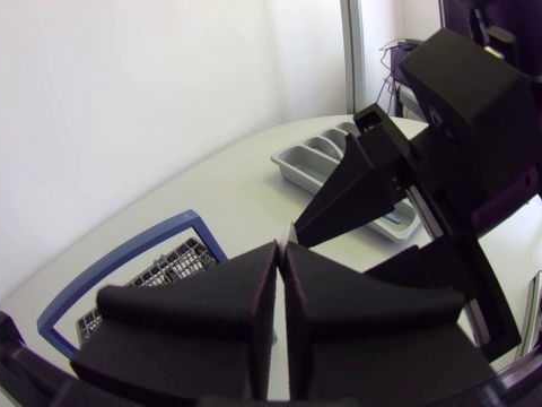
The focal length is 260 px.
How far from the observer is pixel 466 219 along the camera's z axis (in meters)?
0.083

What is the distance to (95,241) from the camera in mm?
539

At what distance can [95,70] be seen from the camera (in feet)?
1.466

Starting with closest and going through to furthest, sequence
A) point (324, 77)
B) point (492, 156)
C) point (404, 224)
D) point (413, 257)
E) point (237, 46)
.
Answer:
point (492, 156)
point (413, 257)
point (404, 224)
point (237, 46)
point (324, 77)

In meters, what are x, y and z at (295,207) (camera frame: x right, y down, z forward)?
(0.051, 0.008, 0.533)

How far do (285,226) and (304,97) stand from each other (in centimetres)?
71.3

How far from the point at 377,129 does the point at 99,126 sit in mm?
642

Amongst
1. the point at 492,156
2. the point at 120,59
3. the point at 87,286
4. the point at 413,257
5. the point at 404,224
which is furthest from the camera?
the point at 120,59

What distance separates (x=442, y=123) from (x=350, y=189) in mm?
58

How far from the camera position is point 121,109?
0.541 m

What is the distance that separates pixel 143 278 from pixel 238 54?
711mm

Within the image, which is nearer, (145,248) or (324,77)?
(145,248)

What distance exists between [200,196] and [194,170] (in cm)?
14.2

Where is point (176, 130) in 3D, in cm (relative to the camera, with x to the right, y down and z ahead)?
(-27.3, -20.5, 68.1)

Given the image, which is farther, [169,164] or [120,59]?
[169,164]

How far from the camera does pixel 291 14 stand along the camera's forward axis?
2.544 ft

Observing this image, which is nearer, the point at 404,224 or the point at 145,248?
the point at 145,248

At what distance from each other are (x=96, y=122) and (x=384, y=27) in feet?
5.699

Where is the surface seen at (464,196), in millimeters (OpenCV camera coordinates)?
(78, -1, 82)

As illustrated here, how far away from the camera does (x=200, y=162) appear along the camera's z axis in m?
0.780

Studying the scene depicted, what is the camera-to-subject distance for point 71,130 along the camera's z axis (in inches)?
18.26

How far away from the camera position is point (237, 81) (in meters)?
0.758

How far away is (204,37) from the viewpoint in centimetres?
61.0
